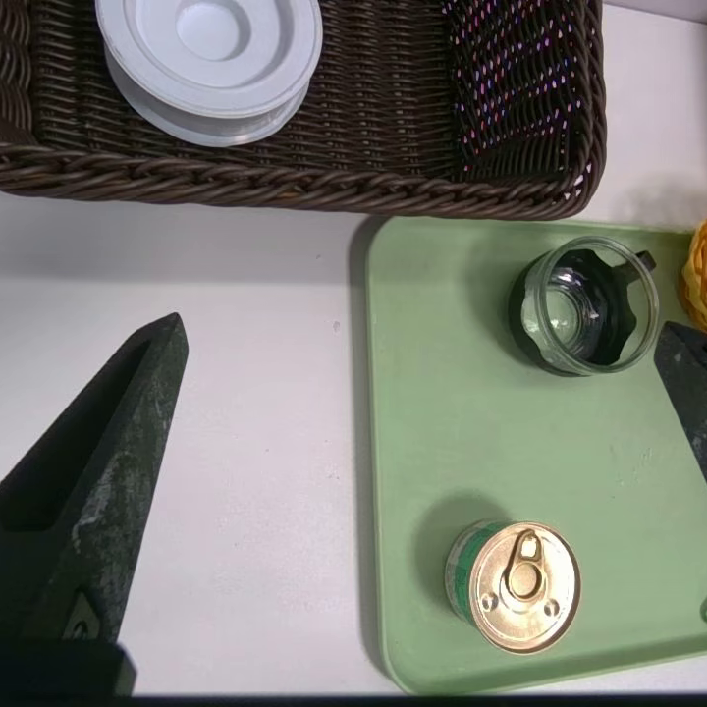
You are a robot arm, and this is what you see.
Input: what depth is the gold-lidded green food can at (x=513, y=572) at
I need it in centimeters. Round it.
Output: roughly 33 centimeters
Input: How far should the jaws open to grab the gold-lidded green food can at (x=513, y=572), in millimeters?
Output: roughly 71 millimeters
